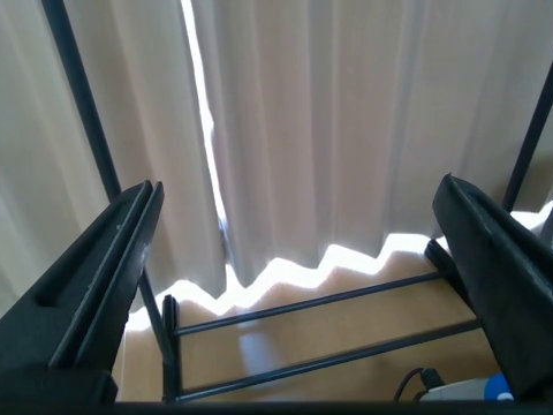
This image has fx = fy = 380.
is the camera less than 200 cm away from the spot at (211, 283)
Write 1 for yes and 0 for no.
1

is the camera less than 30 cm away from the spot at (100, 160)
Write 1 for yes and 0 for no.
0

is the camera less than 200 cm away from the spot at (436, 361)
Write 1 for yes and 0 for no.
1

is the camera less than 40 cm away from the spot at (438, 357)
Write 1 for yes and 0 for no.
0

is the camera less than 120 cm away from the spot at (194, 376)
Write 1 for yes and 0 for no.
1

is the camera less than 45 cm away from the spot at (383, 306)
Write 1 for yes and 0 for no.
0

